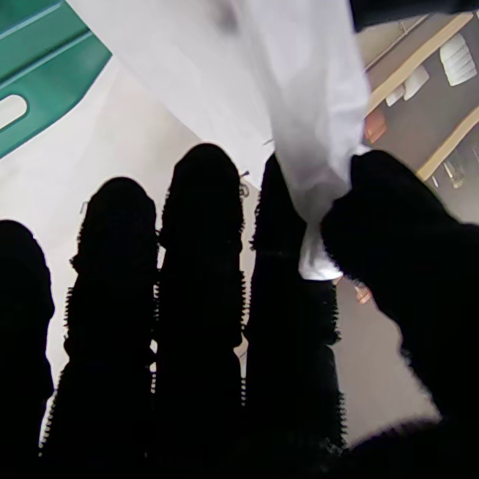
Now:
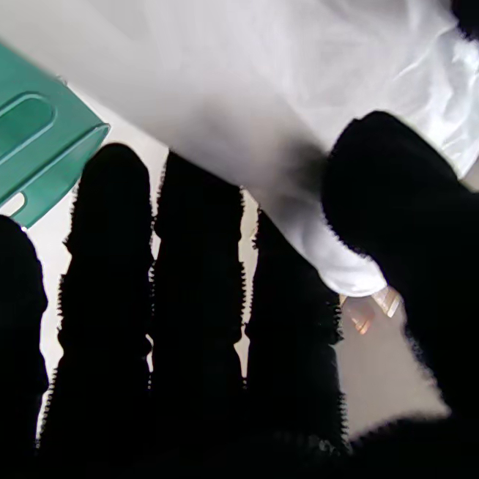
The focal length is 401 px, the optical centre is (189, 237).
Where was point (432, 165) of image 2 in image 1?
on the gripper
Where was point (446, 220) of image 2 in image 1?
on the gripper
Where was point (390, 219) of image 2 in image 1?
on the gripper
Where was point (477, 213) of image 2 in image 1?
on the gripper
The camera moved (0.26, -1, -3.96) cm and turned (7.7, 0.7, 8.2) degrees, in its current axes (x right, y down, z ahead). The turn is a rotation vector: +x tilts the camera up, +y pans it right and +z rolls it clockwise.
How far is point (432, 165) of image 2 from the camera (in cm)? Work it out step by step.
Same point in image 1: it moves with the camera, so can't triangulate
Depth ~ 6.8 cm
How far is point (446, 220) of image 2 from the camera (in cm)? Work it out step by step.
Same point in image 1: it moves with the camera, so can't triangulate
Depth ~ 6.0 cm
